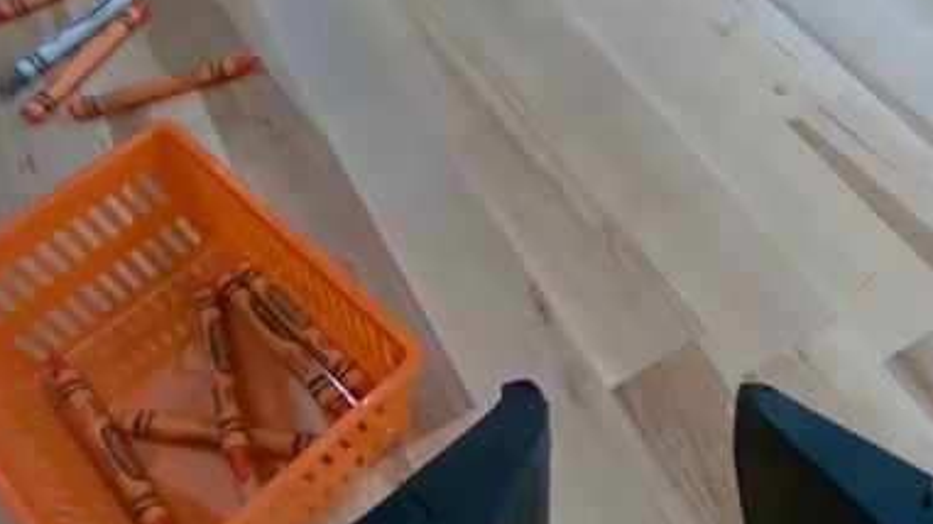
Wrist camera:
Do I correct left or right to get aligned with the orange basket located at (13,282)? Left.
Tell me how much farther the gripper must advance to line up with the orange basket. 166 mm.
